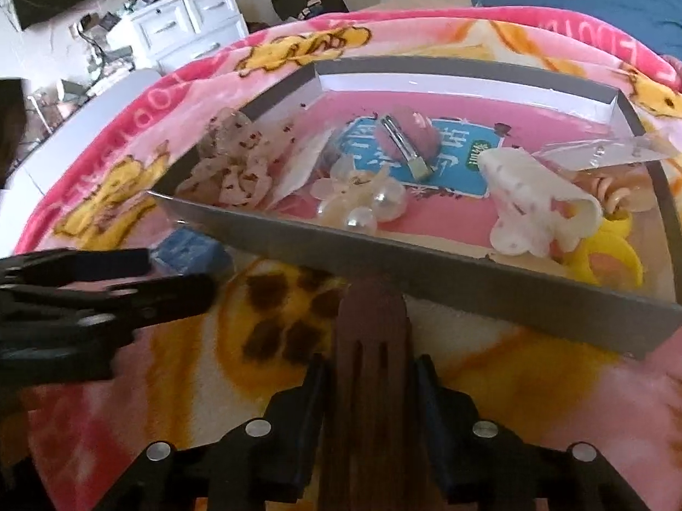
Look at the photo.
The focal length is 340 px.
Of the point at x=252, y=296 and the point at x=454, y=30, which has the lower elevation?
It's the point at x=252, y=296.

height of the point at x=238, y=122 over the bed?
Its height is 0.037 meters.

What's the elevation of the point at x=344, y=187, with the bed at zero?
Its height is 0.025 meters.

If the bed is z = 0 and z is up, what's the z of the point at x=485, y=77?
It's 0.021 meters up.

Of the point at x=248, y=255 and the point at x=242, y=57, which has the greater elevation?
It's the point at x=242, y=57.

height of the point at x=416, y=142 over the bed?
Its height is 0.020 meters.

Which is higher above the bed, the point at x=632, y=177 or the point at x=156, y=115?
The point at x=632, y=177 is higher.

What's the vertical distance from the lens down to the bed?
The camera is at 0.123 meters.

